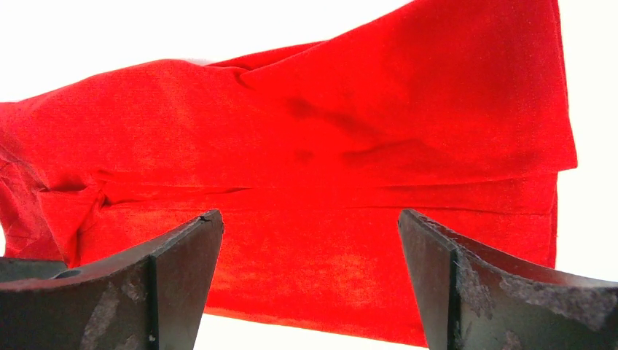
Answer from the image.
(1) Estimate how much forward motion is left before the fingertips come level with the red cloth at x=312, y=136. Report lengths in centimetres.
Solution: Roughly 7.4 centimetres
